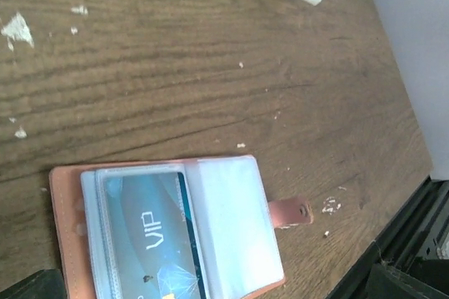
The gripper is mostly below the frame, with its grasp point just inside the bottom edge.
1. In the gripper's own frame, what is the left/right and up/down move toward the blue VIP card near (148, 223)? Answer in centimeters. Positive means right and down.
[-3.8, 3.5]
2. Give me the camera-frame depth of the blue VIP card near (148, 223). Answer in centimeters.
18.5
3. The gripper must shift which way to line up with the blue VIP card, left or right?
left
